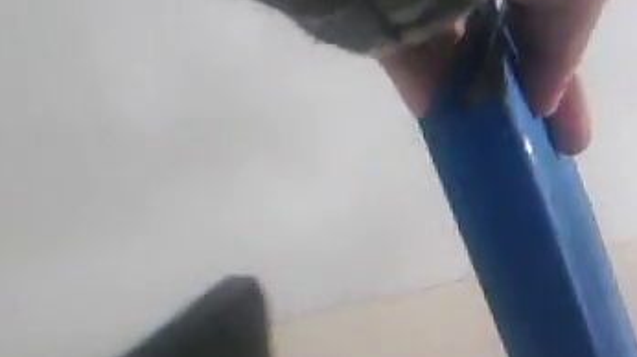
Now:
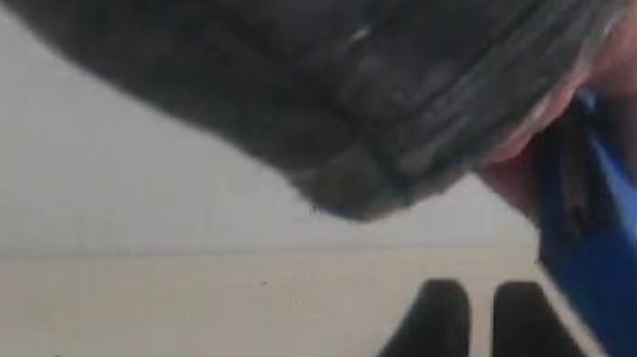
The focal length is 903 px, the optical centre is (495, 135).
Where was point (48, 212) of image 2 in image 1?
out of view
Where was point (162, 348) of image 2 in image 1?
out of view
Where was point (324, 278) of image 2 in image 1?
out of view
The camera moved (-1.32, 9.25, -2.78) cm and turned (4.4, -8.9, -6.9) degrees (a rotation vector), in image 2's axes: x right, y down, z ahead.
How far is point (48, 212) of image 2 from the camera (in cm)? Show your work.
Same point in image 1: out of view, so can't triangulate
Estimated depth ≈ 66.3 cm
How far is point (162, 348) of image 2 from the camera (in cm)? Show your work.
Same point in image 1: out of view, so can't triangulate
Estimated depth ≈ 57.1 cm
